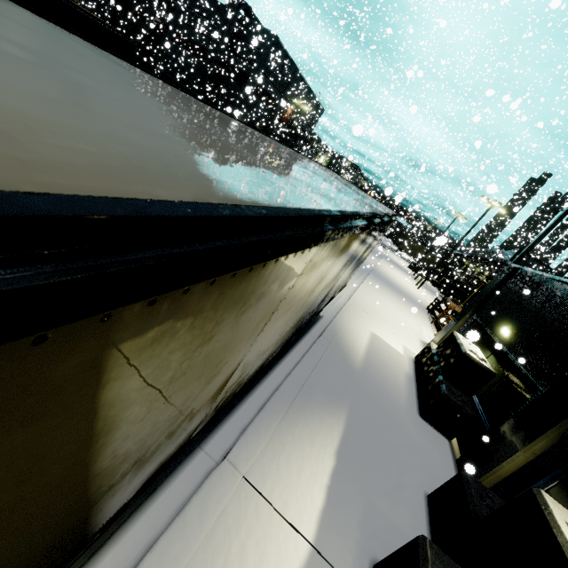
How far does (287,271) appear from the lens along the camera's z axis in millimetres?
1665

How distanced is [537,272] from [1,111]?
42.0ft

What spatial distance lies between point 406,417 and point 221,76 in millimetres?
47991

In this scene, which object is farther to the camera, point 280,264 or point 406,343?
point 406,343

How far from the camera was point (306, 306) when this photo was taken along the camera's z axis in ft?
12.5

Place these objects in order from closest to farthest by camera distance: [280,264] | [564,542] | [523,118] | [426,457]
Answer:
1. [280,264]
2. [564,542]
3. [426,457]
4. [523,118]

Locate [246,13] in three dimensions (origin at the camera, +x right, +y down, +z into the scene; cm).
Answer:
(-497, -3562, 3744)

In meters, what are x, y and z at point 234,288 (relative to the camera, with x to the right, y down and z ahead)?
(-0.20, 0.02, 1.13)

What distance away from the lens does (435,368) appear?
29.0 feet

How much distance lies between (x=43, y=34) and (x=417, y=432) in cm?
872

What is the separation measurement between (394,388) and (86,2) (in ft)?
238

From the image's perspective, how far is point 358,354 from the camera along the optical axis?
8.75 meters

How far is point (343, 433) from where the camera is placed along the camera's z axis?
18.1ft

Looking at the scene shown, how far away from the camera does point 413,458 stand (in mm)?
6062

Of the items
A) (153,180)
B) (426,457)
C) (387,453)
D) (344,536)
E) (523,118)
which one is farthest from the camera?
(523,118)

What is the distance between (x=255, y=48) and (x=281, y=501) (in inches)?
1906

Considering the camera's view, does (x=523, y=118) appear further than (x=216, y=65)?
No

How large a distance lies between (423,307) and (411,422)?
655 inches

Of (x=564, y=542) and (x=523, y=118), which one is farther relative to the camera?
(x=523, y=118)

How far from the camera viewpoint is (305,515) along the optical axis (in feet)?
12.5

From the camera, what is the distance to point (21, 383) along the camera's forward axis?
1.75ft

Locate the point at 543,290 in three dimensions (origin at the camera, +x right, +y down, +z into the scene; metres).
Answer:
(8.28, 0.21, 9.06)

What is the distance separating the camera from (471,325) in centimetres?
1207
